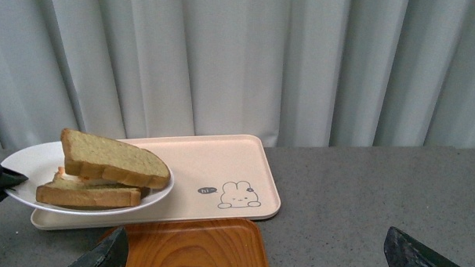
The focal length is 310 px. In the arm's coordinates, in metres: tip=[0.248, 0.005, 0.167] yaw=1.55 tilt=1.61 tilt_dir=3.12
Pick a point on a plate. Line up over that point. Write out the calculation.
Plate: pixel (33, 165)
Spot straight below the gripper: below the picture
Error right in the picture ≈ -0.281 m
Error up in the picture ≈ 0.304 m
Picture right, in the arm's axes = (cos(yaw), sin(yaw)) = (cos(1.55), sin(1.55)) = (0.021, 1.000)
Picture up, in the arm's axes = (-sin(yaw), cos(yaw)) = (-1.000, 0.021)
Move = error right · picture right + error up · picture up = -0.281 · (0.021, 1.000) + 0.304 · (-1.000, 0.021) = (-0.310, -0.275) m
New position = tip + move = (0.248, 0.005) + (-0.310, -0.275) = (-0.062, -0.270) m
Length of the move = √((-0.310)² + (-0.275)²) = 0.414 m
Lined up already (within 0.02 m)? 0.414 ≥ 0.02, so no
